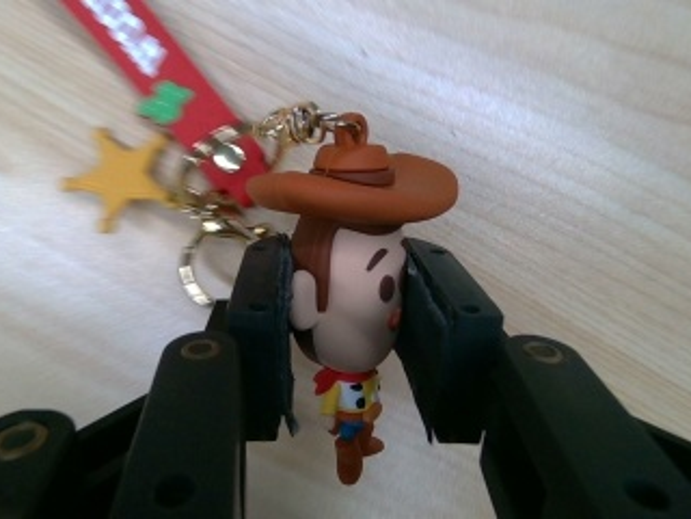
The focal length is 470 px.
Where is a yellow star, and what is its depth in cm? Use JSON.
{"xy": [119, 180], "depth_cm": 12.2}
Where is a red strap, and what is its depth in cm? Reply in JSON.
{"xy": [119, 22], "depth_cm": 11.9}
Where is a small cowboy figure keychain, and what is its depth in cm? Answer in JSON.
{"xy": [368, 189], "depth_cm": 8.3}
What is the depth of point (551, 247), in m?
0.136
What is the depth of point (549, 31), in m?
0.131
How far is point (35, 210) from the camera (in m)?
0.130
